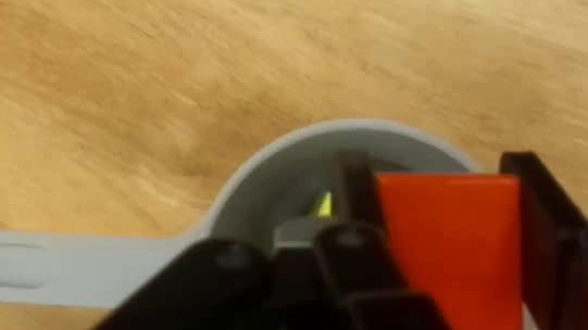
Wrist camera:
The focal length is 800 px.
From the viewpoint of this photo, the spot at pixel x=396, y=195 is 15.3 centimetres away.
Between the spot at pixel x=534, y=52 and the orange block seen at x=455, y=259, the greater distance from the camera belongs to the spot at pixel x=534, y=52.
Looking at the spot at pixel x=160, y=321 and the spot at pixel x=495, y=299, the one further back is the spot at pixel x=495, y=299.
